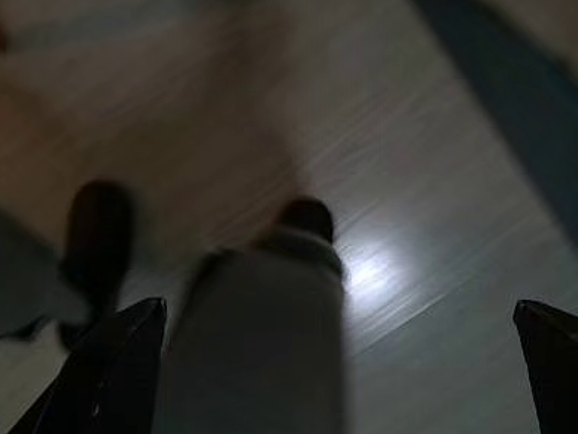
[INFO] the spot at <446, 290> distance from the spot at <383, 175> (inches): 5.3
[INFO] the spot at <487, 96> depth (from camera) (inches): 23.2
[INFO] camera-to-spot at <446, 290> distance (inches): 24.4
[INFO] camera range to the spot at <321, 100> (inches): 23.8
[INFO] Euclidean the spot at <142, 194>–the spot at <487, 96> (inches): 14.2
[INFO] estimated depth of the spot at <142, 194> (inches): 25.1
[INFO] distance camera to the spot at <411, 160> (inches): 23.8
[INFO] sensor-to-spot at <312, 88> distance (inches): 23.8
